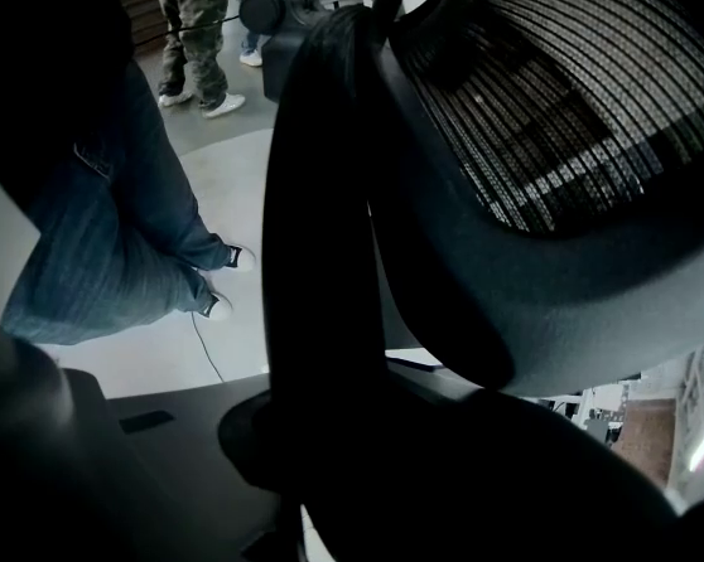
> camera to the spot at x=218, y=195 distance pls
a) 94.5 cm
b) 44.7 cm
a)
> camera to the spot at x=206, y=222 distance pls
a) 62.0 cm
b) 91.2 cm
b)
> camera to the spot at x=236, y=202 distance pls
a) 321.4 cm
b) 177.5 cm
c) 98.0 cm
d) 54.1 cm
c)
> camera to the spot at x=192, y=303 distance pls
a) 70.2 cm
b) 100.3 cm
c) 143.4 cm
a)
